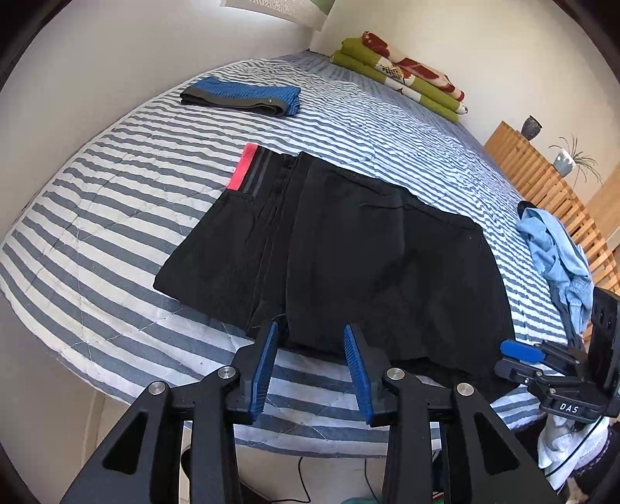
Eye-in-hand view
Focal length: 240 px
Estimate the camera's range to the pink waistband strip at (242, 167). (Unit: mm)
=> Approximately 197 mm.
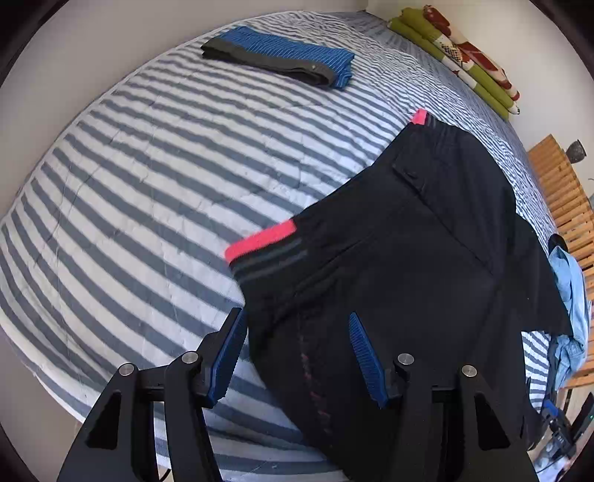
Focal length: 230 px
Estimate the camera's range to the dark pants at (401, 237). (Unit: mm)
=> Approximately 182 mm.
